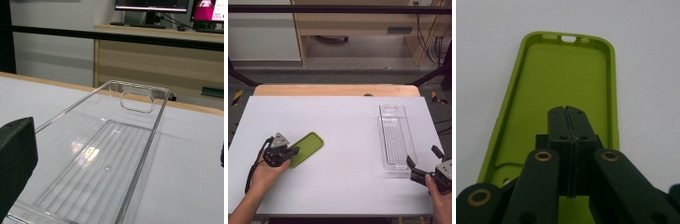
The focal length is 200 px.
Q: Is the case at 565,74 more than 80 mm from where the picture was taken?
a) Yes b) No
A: a)
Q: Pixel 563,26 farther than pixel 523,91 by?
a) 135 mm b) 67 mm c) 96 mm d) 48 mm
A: d)
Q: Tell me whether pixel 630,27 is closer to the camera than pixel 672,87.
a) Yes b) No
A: b)
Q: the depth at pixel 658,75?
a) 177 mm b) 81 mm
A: a)
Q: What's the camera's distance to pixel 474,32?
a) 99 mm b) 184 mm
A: b)
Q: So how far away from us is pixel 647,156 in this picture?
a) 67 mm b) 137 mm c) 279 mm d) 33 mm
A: b)
